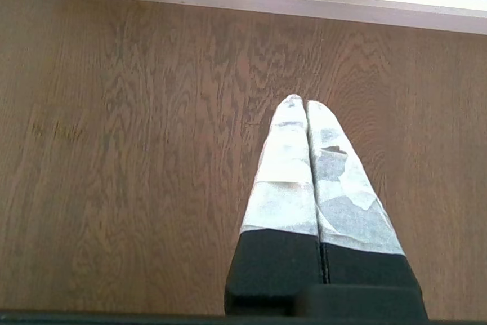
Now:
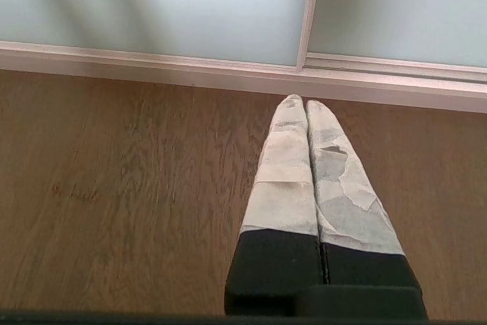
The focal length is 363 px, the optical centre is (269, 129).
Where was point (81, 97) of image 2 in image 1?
[53, 19]
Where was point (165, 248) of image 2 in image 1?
[161, 192]
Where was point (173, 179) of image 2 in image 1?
[166, 117]
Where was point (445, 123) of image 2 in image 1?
[479, 51]
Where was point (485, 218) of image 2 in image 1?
out of view
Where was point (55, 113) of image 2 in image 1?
[25, 38]
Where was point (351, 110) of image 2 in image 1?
[370, 34]
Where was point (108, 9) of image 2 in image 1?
out of view
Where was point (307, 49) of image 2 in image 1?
out of view
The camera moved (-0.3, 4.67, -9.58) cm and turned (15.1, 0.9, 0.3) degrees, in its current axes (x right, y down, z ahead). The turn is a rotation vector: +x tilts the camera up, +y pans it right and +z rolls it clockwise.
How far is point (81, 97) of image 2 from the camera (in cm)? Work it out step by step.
In image 1: (53, 19)
Lens distortion: small
Corrected for the turn = (53, 19) rotated by (-15.1, -0.9, -0.3) degrees = (54, 118)
Disparity in x = 54 - 81 = -27 px
Pixels from centre = 54 - 269 = -215 px
Depth = (focal length * move right - pixels from centre * move ahead) / disparity = (363 * (-0.3) - (-215) * (-9.58)) / (-27) = (-108.9 - 2059.7) / (-27) = -2168.6 / (-27) = 80.3 cm
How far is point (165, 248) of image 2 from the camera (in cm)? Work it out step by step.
In image 1: (161, 192)
Lens distortion: small
Corrected for the turn = (161, 192) rotated by (-15.1, -0.9, -0.3) degrees = (146, 299)
Disparity in y = 299 - 248 = 51 px
Pixels from centre = 299 - 129 = 170 px
Depth = (focal length * move down - pixels from centre * move ahead) / disparity = (363 * 4.67 - 170 * (-9.58)) / 51 = (1695.21 - (-1628.6)) / 51 = 3323.81 / 51 = 65.2 cm
